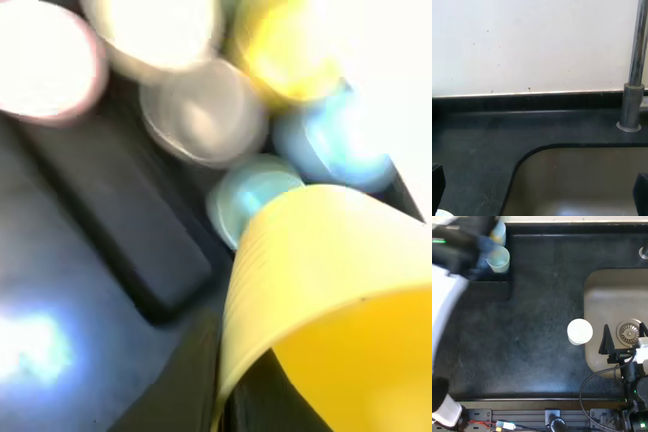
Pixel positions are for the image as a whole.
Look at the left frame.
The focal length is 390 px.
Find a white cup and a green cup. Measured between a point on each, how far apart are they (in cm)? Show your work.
White cup: at (157, 22), depth ≈ 28.1 cm
Green cup: at (250, 197), depth ≈ 29.5 cm
Difference in the image plane ≈ 14.4 cm
Depth difference = 29.5 - 28.1 = 1.4 cm
Straight-line distance = sqrt(difference in the image plane^2 + depth difference^2) = sqrt(14.4^2 + 1.4^2) = 14.5 cm
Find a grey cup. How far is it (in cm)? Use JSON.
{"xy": [205, 110], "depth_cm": 29.9}
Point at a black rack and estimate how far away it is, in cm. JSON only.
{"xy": [115, 210], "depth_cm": 35.0}
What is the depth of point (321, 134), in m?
0.313
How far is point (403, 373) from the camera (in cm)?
11.3
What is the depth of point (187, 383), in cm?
6.7
